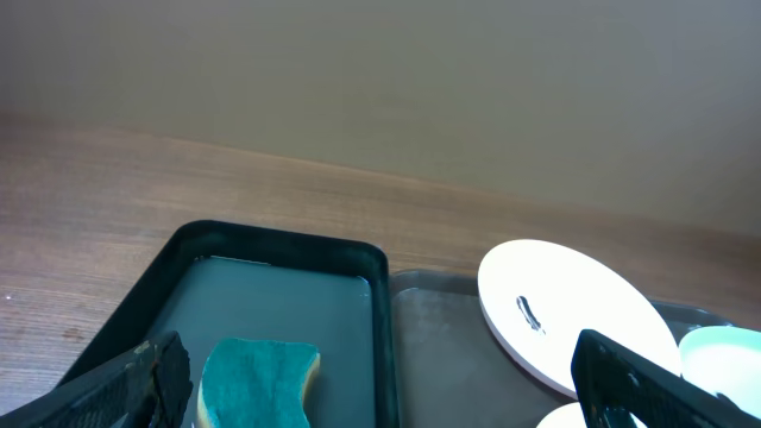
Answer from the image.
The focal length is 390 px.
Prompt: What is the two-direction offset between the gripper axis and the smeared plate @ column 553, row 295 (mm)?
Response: 179 right / 177 down

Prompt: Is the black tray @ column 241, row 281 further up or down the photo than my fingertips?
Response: Up

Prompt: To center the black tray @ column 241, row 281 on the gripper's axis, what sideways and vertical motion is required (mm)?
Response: 125 left / 134 down

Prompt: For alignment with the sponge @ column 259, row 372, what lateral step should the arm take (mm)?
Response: 74 left

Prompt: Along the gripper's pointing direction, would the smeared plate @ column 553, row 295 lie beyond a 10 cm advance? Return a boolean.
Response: True

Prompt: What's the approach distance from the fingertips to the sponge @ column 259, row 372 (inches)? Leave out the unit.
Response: 3.9

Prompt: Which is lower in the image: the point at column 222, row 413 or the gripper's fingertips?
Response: The point at column 222, row 413

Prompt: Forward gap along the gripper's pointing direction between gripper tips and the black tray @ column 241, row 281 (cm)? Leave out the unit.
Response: 21.4

